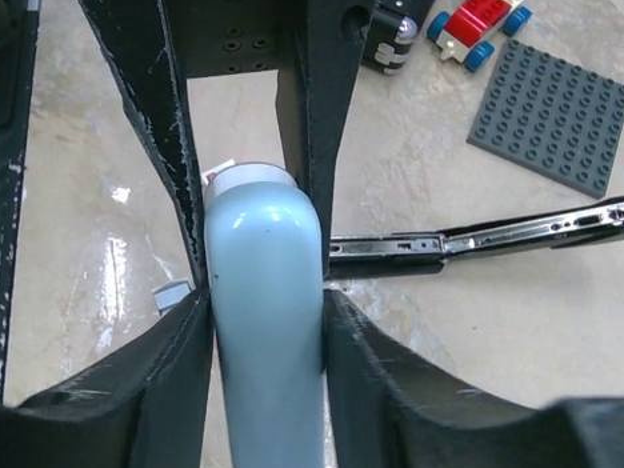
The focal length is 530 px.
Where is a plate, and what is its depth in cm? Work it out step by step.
Pixel: (548, 115)
Edges: (486, 90), (617, 145)
Size in the image = √((617 − 486)² + (145 − 90)²) = 142 px
Real size ≈ 12.8 cm
Depth = focal length × real size / size in the image = 530 × 12.8 / 142 = 47.8 cm
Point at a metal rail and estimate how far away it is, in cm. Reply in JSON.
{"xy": [490, 234], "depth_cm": 39.9}
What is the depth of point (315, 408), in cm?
14.4
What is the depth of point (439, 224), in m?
0.445
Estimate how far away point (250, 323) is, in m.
0.128
